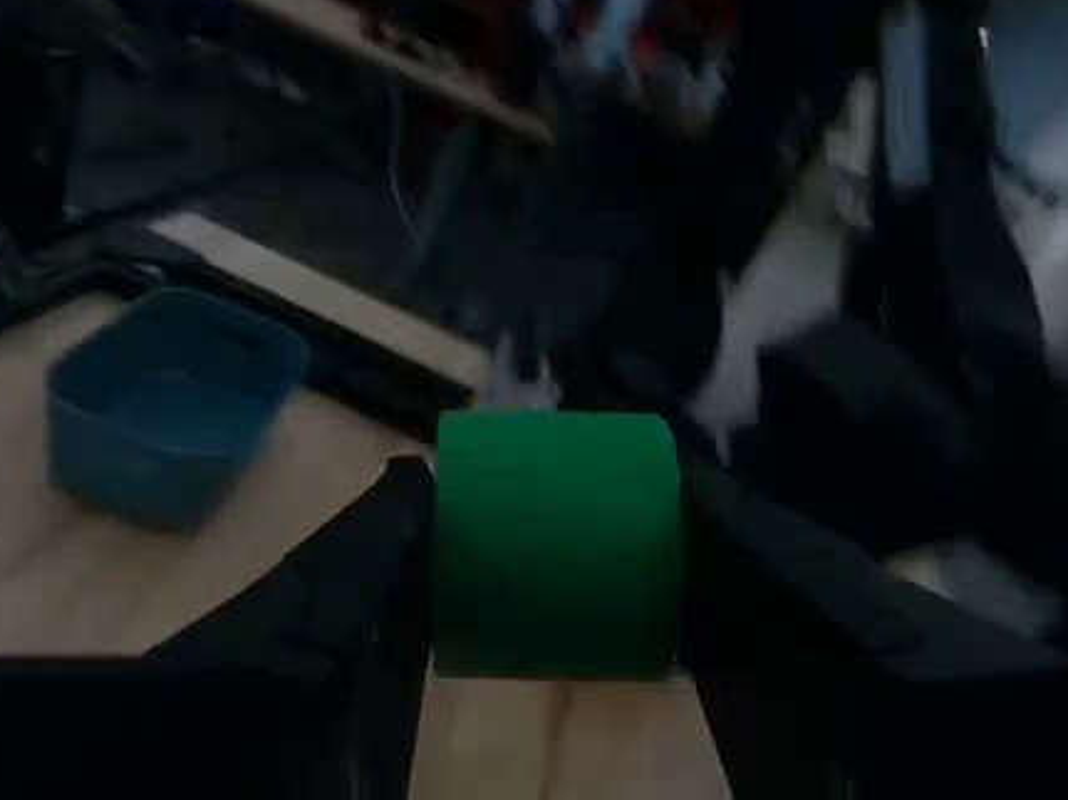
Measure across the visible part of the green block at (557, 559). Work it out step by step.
Physical size ≈ 3.3 cm
Edge pixels: (554, 680), (562, 412)
Size in pixels = √((562 - 554)² + (680 - 412)²) = 268 px
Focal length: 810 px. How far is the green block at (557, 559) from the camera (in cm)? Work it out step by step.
Distance = focal length × physical size / size in pixels = 810 × 3.3 / 268 = 10.0 cm
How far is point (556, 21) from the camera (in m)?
2.449
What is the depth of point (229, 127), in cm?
327.0
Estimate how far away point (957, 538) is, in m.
0.287
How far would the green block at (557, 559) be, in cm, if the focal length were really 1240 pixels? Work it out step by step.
Distance = focal length × physical size / size in pixels = 1240 × 3.3 / 268 = 15.3 cm
